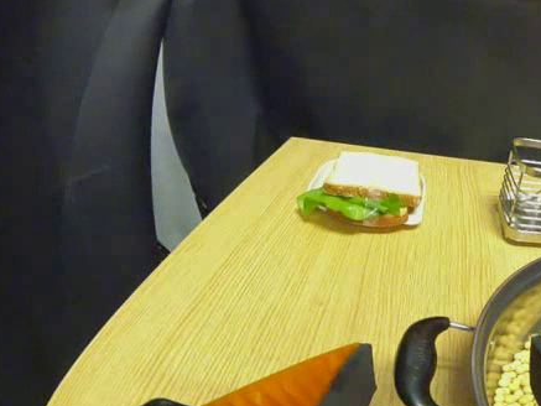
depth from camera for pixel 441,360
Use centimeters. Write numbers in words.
Twenty-five centimetres

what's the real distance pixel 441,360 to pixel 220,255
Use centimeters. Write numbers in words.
Twenty-two centimetres

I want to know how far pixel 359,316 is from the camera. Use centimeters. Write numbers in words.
Thirty-one centimetres

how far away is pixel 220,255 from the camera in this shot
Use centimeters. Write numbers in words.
Thirty-eight centimetres

